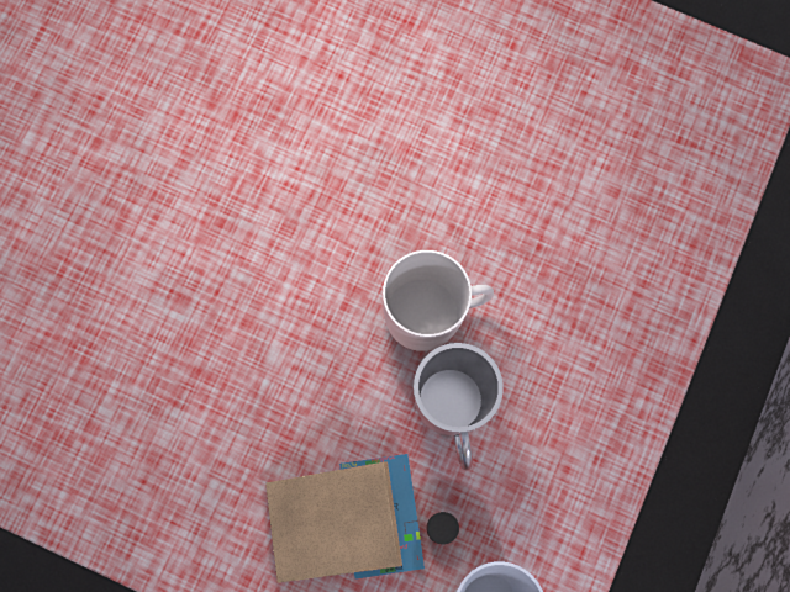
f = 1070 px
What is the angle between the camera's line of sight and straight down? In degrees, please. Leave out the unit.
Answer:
13
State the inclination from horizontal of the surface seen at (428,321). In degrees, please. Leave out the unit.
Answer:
0
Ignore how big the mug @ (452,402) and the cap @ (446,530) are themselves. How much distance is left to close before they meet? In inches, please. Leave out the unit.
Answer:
2
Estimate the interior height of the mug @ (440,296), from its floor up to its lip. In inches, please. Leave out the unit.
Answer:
4
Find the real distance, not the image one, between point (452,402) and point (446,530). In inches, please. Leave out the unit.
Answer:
5
